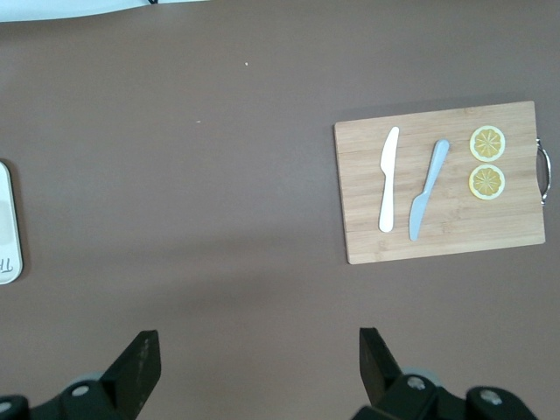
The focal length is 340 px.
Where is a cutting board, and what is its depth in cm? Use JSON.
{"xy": [461, 222], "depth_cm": 56.2}
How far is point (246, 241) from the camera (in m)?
0.582
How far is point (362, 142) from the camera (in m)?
0.557
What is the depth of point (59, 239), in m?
0.589
